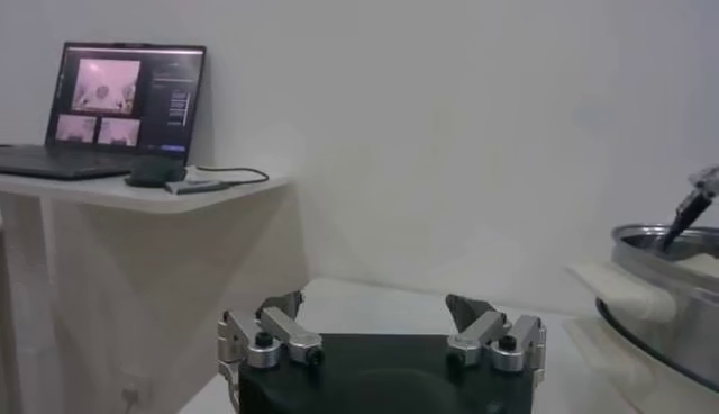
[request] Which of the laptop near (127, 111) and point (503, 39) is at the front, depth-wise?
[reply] point (503, 39)
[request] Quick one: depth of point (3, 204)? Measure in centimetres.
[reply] 69 centimetres
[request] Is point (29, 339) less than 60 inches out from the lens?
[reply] yes
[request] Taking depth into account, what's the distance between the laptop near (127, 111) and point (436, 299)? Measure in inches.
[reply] 29 inches
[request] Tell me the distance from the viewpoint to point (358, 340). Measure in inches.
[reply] 7 inches
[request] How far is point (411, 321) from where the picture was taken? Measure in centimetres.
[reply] 61 centimetres
